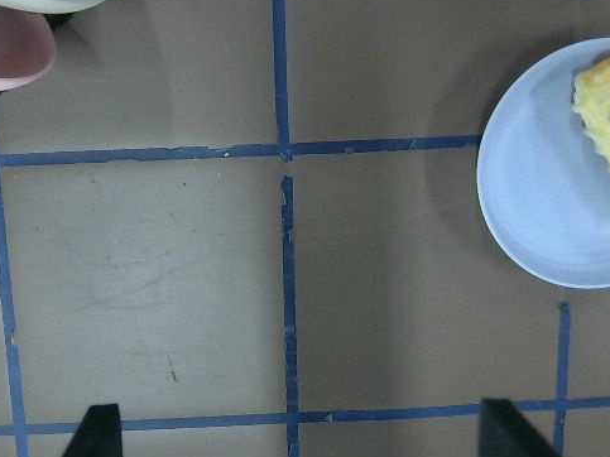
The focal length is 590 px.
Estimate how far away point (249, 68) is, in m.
0.473
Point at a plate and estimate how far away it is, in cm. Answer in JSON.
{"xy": [556, 210], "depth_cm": 49.1}
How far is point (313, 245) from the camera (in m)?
0.498
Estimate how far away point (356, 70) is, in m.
0.475
